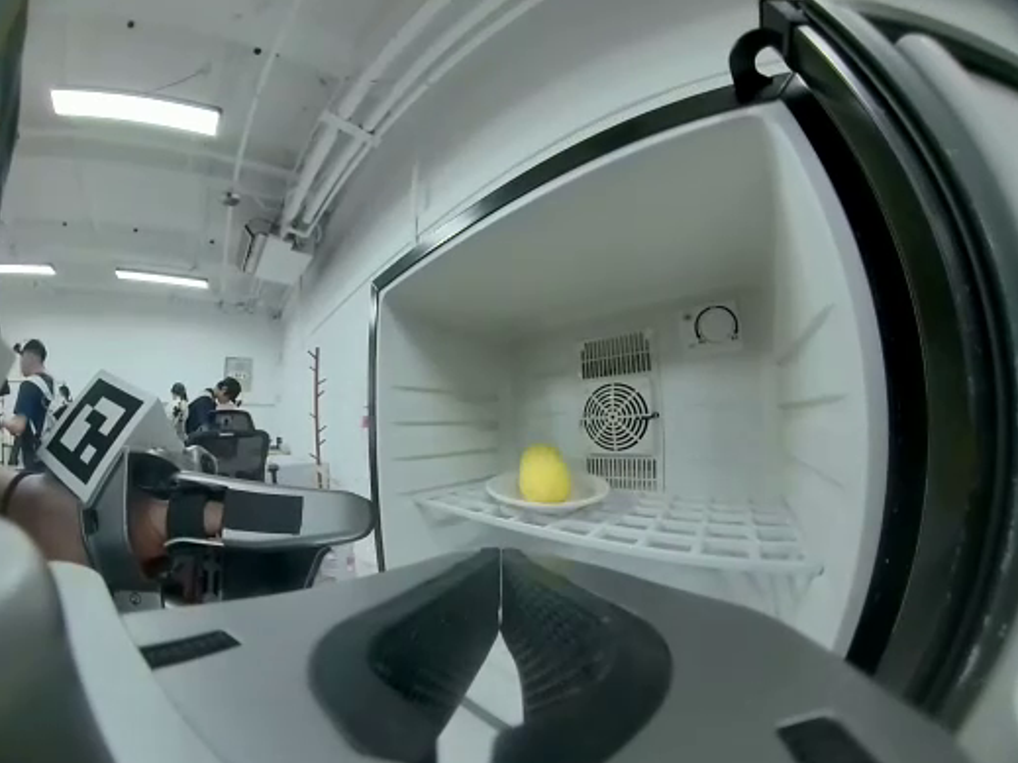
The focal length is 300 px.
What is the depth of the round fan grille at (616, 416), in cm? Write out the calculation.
Physical size ~ 7.8 cm
Edges: (593, 440), (640, 393)
Size in the image = sqrt((640 - 593)**2 + (440 - 393)**2) = 66 px
Depth = focal length * physical size / size in the image = 300 * 7.8 / 66 = 35.5 cm
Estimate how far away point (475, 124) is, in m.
1.173
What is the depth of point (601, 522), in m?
0.211
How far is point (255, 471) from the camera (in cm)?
155.8
